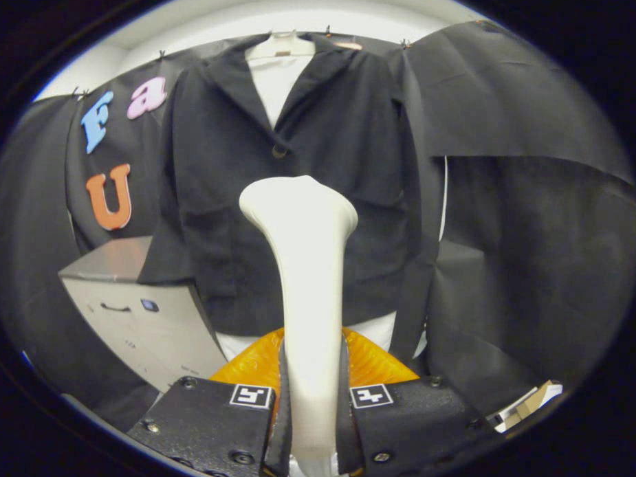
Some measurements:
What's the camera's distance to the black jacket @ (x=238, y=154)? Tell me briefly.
The z-distance from the camera to the black jacket @ (x=238, y=154) is 274 mm.
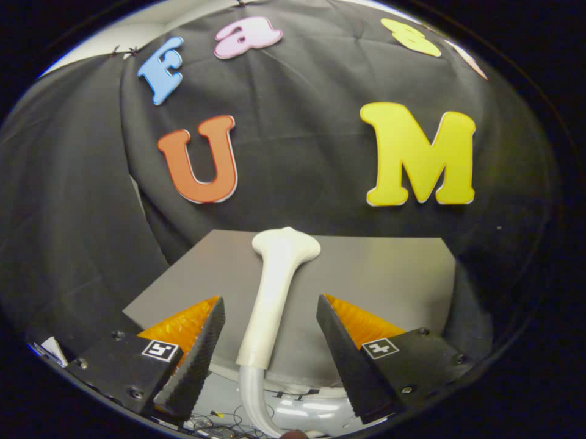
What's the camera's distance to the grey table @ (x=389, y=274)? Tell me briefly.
The z-distance from the camera to the grey table @ (x=389, y=274) is 216 mm.
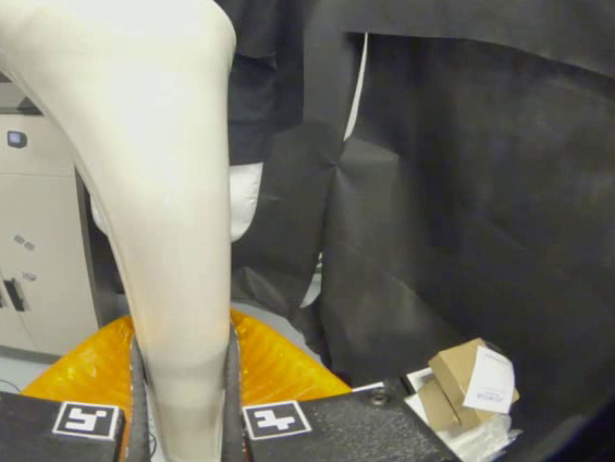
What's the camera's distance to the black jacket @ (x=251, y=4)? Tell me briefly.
The z-distance from the camera to the black jacket @ (x=251, y=4) is 494 mm.
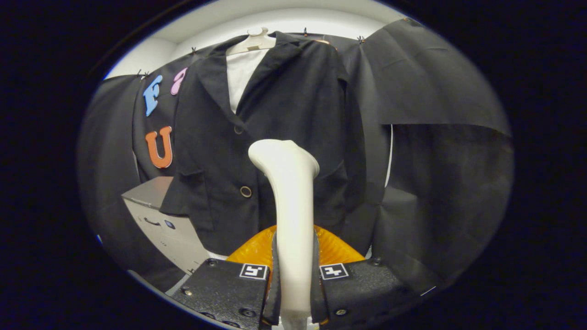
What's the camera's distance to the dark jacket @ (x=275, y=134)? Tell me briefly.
The z-distance from the camera to the dark jacket @ (x=275, y=134) is 234 mm.
